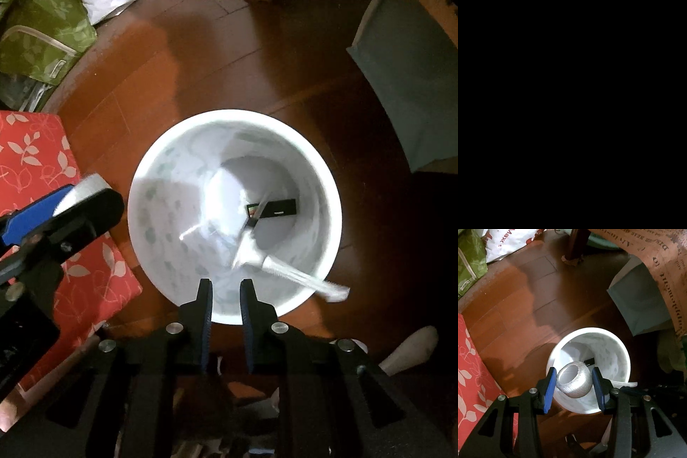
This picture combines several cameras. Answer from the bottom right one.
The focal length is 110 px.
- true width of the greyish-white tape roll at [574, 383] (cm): 4.0
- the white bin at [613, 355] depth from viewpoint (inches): 10.8
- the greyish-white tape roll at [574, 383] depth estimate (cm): 10.1
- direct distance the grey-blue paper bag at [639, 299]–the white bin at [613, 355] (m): 0.237
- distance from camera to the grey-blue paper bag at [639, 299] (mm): 317
